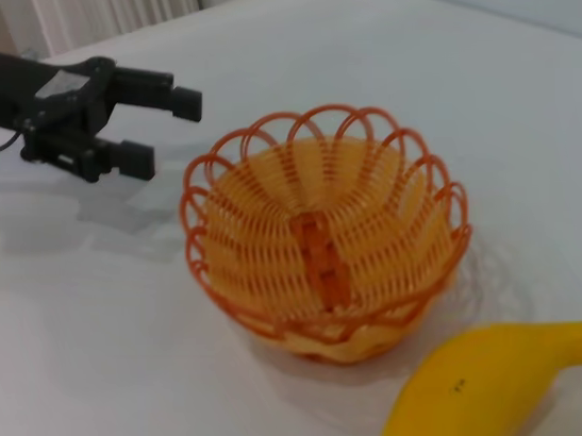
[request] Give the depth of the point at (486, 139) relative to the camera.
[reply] Close to 38.2 cm.
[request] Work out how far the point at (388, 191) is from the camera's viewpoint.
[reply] Around 31.1 cm.
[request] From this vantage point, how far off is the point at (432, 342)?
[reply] The point at (432, 342) sits about 25.5 cm away.
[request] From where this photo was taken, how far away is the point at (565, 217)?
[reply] Roughly 30.9 cm from the viewpoint.
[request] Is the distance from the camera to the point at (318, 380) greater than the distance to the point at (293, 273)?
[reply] No.
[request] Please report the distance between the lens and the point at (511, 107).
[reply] The camera is 41.1 cm from the point at (511, 107).
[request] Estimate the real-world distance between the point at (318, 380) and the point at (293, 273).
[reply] 5.6 cm or so.
